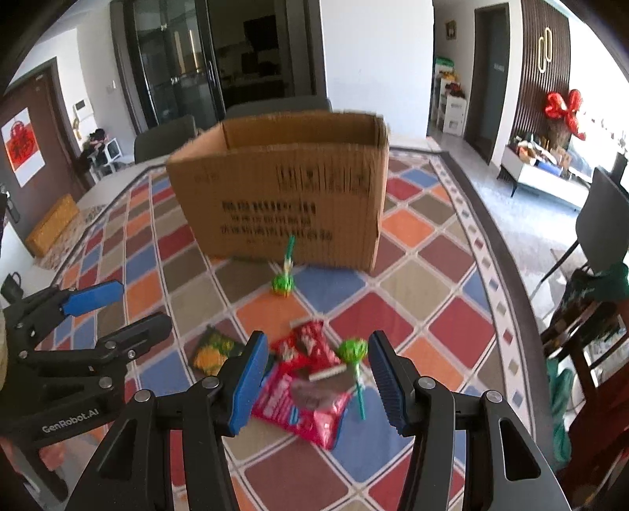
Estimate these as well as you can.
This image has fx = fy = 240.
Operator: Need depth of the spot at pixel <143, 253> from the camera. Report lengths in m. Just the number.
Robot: 0.348
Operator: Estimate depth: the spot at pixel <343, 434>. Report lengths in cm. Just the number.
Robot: 17.4
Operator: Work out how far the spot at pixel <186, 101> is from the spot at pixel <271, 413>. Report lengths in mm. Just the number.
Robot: 1997
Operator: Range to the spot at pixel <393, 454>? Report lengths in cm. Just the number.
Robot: 15.5
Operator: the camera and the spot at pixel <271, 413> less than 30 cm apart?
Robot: Yes
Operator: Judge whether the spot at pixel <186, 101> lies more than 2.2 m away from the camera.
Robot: No
